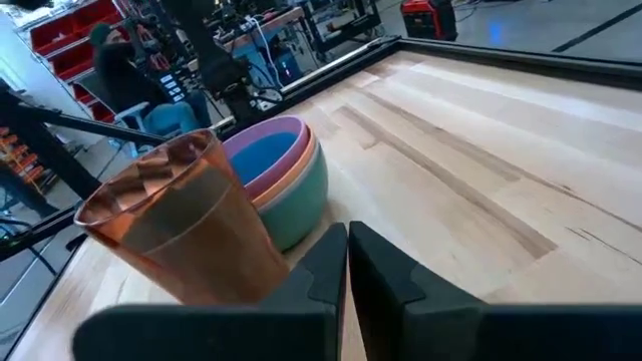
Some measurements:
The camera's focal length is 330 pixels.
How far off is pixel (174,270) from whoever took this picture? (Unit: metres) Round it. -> About 0.16 metres from the camera.
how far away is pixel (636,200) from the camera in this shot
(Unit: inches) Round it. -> I'd estimate 9 inches.
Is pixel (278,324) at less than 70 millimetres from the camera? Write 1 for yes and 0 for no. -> 1
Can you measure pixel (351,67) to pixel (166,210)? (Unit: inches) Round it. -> About 24 inches.
